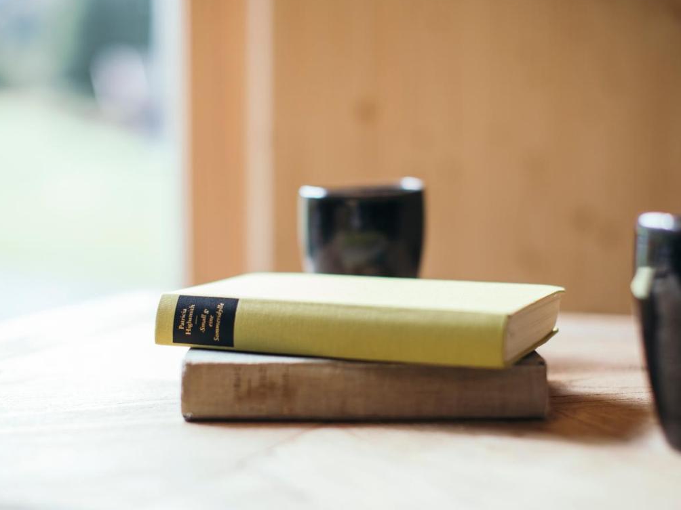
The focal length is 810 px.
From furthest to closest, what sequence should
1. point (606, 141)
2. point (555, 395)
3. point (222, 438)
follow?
1. point (606, 141)
2. point (555, 395)
3. point (222, 438)

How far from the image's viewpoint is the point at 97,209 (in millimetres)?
2141

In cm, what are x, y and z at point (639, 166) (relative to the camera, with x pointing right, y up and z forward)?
(60, 18, 163)

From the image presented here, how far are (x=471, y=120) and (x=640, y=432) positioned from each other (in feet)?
4.07

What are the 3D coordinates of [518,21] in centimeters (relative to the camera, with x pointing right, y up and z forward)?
(36, 47, 166)

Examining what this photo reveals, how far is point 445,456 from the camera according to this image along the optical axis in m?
0.48

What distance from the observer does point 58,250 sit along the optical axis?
2.14 metres

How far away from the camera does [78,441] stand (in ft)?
1.65

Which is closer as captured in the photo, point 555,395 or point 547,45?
point 555,395

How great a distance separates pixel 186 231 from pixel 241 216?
0.13 meters

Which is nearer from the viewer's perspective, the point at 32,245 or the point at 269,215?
the point at 269,215

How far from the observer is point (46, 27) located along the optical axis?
78.0 inches

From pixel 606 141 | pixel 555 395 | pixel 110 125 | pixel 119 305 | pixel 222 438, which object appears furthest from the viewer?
pixel 110 125

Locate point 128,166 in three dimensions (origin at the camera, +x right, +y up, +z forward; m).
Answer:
(-0.53, 0.22, 2.04)

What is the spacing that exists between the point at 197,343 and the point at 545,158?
4.10 feet

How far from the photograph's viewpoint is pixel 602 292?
1.68 metres

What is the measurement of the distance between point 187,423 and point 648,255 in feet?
1.01

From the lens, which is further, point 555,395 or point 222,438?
point 555,395

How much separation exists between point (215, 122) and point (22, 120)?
1.83ft

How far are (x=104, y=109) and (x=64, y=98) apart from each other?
4.2 inches

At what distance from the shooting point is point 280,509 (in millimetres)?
401

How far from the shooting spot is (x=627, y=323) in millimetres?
946

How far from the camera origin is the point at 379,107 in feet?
5.70
